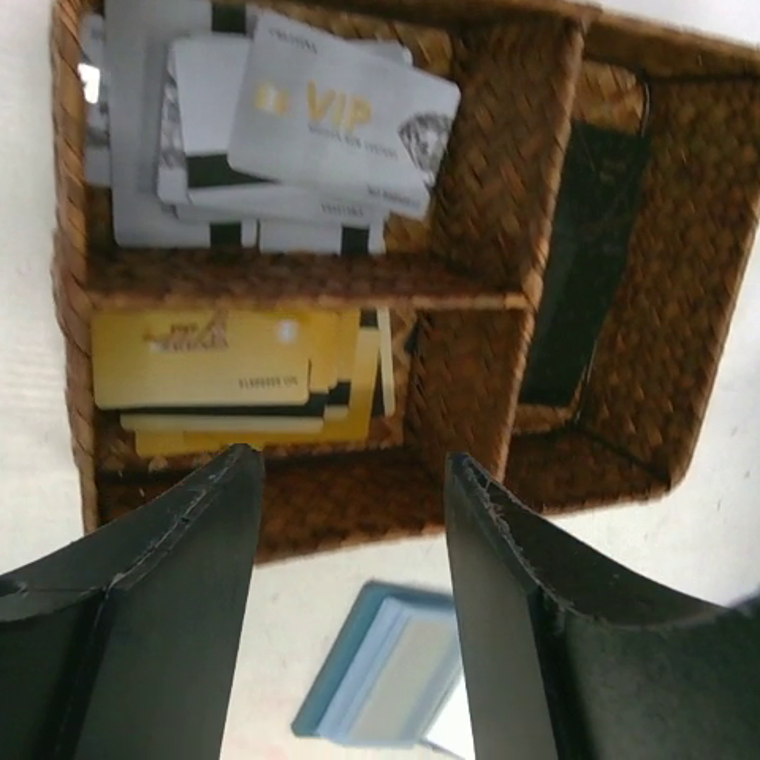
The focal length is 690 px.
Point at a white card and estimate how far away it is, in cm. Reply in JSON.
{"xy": [341, 125], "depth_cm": 25.8}
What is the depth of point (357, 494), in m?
0.29
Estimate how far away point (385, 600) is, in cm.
37.2
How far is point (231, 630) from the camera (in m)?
0.12
